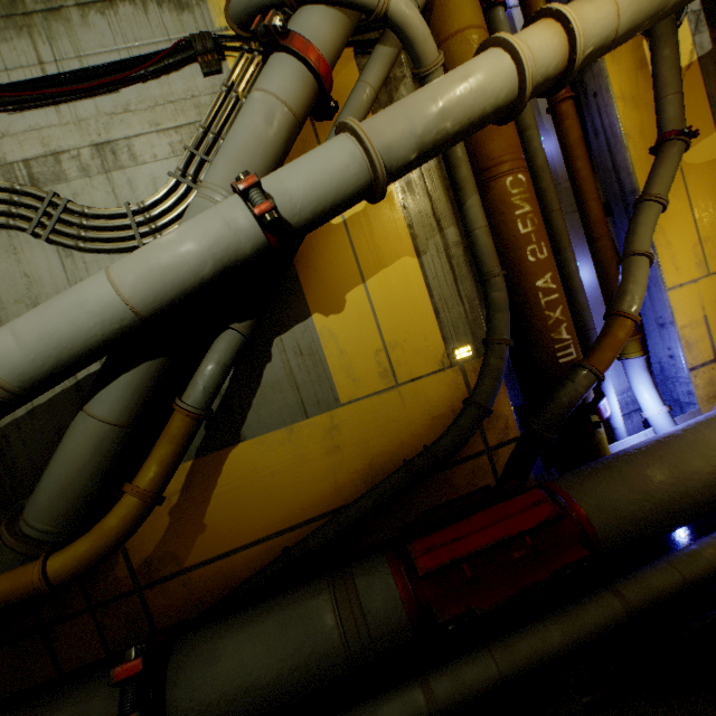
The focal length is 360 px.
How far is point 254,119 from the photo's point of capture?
118 inches

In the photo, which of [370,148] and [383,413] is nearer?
[370,148]

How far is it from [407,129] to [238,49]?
2266mm

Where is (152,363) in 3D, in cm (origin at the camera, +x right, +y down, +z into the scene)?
(-168, 4, 292)

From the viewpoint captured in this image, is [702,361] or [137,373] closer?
[137,373]

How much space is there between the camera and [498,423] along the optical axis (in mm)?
4141

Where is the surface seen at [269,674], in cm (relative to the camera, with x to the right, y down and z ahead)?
(-63, 223, 253)

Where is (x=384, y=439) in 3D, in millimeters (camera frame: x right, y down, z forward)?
(289, 892, 3936)

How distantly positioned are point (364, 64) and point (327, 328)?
9.45 ft

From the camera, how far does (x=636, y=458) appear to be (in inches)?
129

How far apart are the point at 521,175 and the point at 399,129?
1920 millimetres

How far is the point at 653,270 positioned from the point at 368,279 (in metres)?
3.68

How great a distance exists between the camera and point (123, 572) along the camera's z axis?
3545mm

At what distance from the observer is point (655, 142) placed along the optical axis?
4.19 metres

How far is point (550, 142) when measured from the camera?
470 centimetres

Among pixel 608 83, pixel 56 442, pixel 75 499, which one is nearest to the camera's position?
pixel 75 499

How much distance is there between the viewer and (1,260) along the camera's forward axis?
11.0 feet

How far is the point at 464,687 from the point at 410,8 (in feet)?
17.3

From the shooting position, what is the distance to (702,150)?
453 cm

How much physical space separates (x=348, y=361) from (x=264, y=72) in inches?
106

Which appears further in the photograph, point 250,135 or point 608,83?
point 608,83

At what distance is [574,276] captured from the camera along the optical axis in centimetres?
432

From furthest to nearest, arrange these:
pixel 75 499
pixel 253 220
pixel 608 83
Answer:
1. pixel 608 83
2. pixel 75 499
3. pixel 253 220
